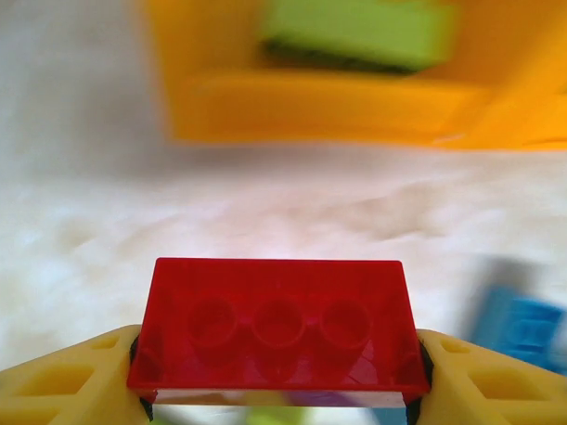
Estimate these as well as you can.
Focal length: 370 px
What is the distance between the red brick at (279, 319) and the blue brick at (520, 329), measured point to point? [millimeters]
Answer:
The straight-line distance between the red brick at (279, 319) and the blue brick at (520, 329) is 149 mm.
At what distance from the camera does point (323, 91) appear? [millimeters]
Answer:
Along the camera's viewing axis, point (323, 91) is 115 mm out.
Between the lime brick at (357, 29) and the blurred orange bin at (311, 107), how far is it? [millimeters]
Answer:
A straight line from the blurred orange bin at (311, 107) to the lime brick at (357, 29) would be 34 mm long.
